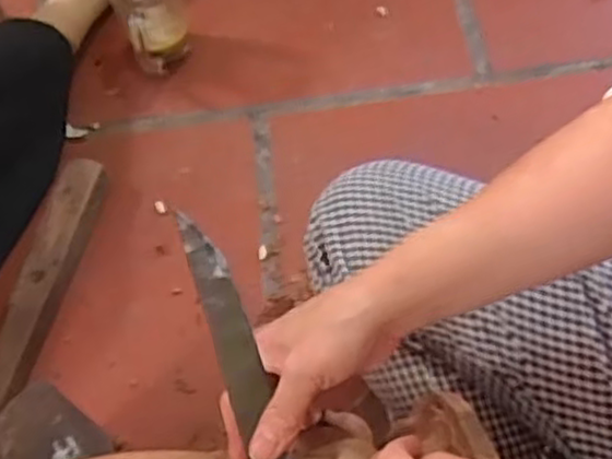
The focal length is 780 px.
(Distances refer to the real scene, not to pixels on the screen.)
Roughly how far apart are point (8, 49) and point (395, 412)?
562 mm

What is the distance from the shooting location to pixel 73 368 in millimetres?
730

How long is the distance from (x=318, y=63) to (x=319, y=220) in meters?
0.335

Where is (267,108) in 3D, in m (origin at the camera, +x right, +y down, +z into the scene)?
(-0.043, -0.137, 0.892)

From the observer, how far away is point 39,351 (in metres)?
0.735

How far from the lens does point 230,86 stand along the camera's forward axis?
90.6 cm

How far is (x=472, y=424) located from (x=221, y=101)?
536 mm

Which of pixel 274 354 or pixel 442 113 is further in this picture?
pixel 442 113

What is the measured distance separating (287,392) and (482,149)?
1.607 feet

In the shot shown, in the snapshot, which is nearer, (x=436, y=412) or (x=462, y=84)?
(x=436, y=412)

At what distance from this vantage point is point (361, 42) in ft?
3.049

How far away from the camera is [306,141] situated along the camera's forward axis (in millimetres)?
865

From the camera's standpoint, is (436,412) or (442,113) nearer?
(436,412)

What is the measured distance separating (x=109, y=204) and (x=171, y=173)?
2.92 inches

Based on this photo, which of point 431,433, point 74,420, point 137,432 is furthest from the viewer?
point 137,432

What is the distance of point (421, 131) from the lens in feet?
2.822

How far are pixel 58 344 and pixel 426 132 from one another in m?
0.438

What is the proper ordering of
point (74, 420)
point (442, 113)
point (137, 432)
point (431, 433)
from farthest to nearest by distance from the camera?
1. point (442, 113)
2. point (137, 432)
3. point (74, 420)
4. point (431, 433)

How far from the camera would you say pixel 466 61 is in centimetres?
90.4

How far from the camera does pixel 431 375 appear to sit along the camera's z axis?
592 millimetres

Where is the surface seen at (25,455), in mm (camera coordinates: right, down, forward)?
(-200, 162, 570)

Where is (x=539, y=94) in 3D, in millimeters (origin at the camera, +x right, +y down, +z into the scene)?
(262, -151, 868)

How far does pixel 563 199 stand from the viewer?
44.0 cm
